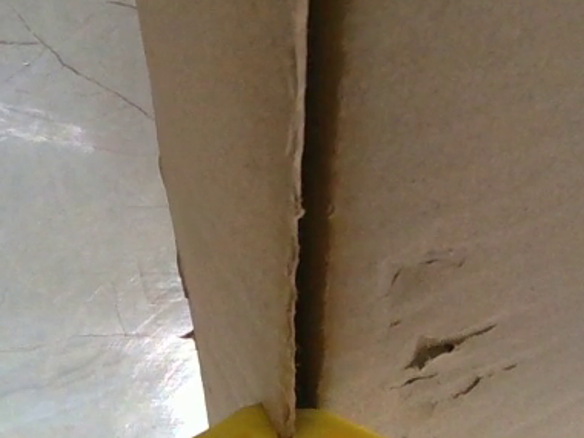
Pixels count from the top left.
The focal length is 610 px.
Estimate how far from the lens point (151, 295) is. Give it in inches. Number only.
6.9
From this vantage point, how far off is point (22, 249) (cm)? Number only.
14.2
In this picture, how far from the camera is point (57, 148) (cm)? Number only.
12.8
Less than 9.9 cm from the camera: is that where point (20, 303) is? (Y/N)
N.
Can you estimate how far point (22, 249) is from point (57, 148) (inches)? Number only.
1.2
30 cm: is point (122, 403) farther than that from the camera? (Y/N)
N.
